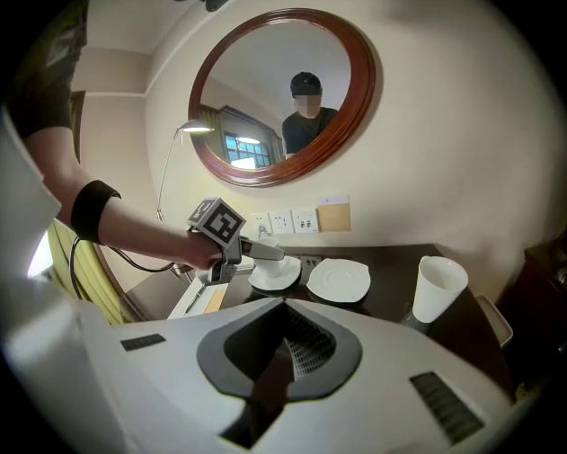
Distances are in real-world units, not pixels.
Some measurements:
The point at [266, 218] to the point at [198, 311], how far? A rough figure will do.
39 cm
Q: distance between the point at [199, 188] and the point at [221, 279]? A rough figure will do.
63 cm
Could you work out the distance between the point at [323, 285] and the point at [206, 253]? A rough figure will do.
25 cm
